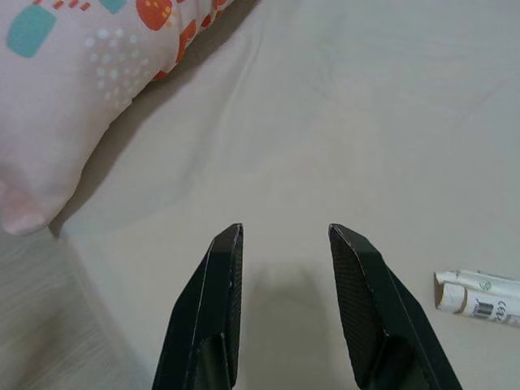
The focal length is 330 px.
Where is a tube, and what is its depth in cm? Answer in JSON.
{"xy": [479, 296], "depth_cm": 22.5}
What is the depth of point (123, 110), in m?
0.314
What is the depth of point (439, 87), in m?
0.364
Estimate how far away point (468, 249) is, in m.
0.248
